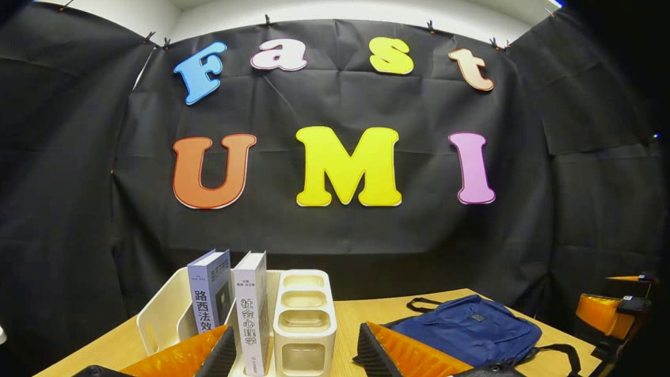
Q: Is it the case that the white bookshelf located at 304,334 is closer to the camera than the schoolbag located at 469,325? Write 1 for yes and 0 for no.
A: 1
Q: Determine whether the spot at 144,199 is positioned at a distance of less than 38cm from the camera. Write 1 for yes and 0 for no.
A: 0
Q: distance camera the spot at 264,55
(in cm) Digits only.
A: 87.0
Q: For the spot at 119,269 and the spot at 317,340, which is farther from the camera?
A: spot at 119,269
